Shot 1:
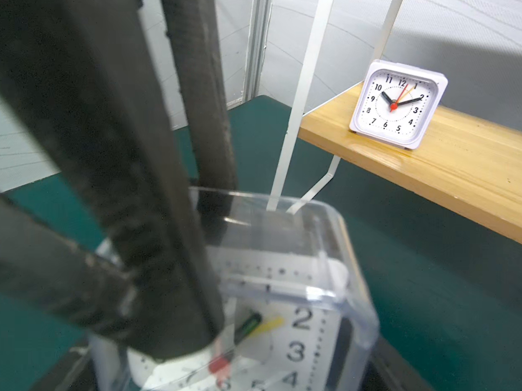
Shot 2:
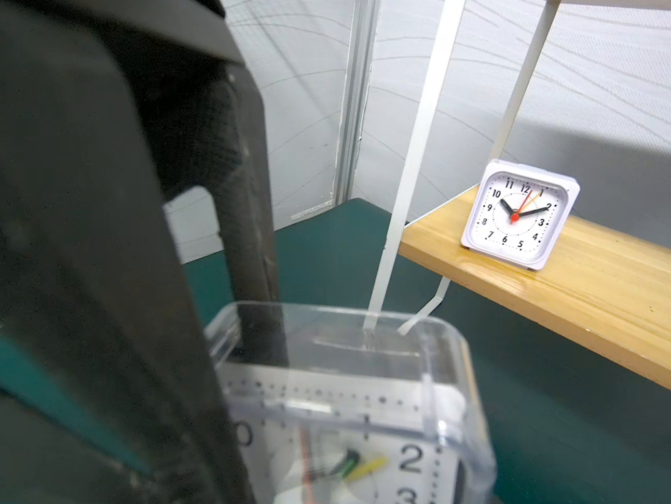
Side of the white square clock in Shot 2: right.
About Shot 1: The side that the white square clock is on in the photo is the right.
